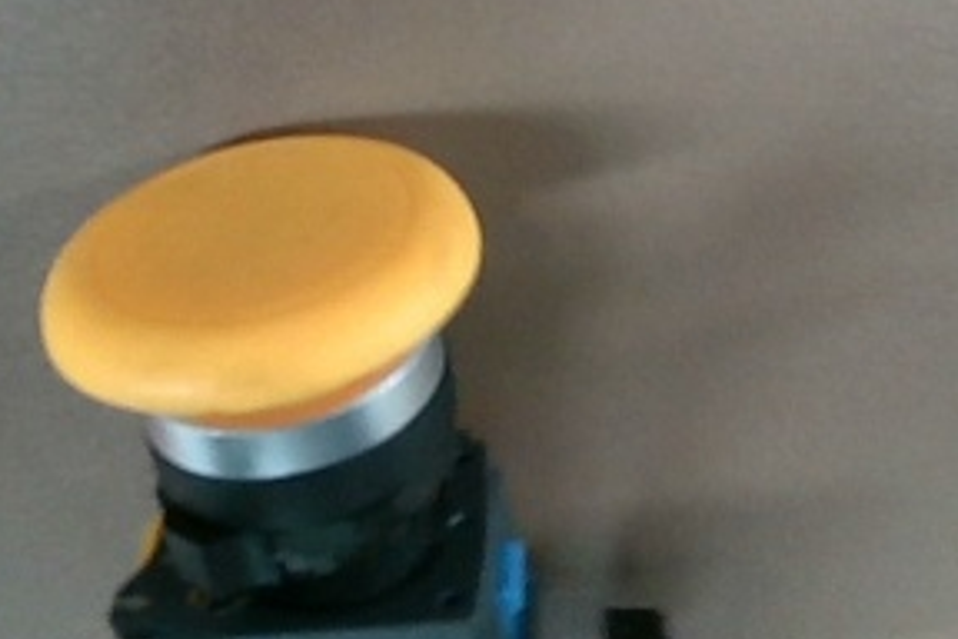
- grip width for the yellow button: 36 millimeters
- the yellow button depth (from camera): 109 millimeters
